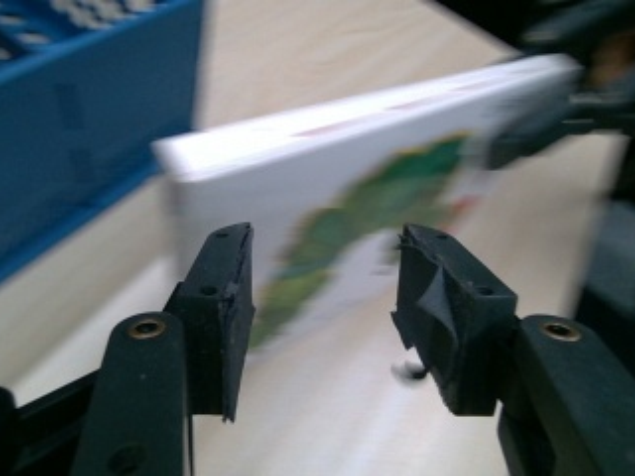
How far away does pixel x=308, y=318 sit from the point where this was shot? Answer: approx. 213 millimetres
In the actual world, pixel x=86, y=363 is how far from the book near x=368, y=169? Answer: approx. 148 millimetres
At what distance from the camera does the book near x=368, y=169 appear? Answer: approx. 153 millimetres
Distance of pixel x=86, y=363 from the lens? Answer: approx. 184 millimetres
